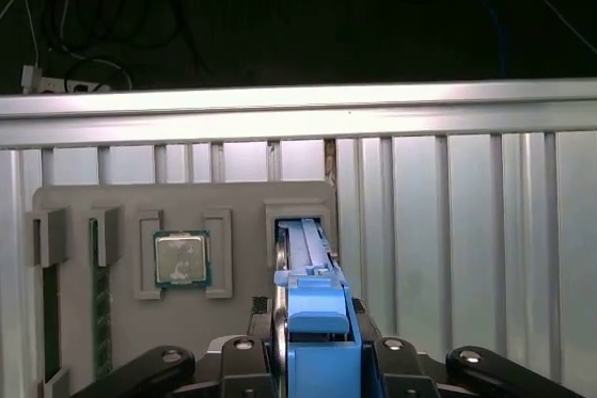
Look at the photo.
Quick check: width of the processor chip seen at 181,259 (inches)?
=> approx. 1.4 in
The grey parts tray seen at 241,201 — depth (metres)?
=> approx. 0.290 m
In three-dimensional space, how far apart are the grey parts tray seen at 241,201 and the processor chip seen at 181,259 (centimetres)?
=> approx. 5.5 cm
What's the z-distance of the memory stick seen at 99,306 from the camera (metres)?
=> approx. 0.269 m
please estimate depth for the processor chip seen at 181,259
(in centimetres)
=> approx. 27.6 cm
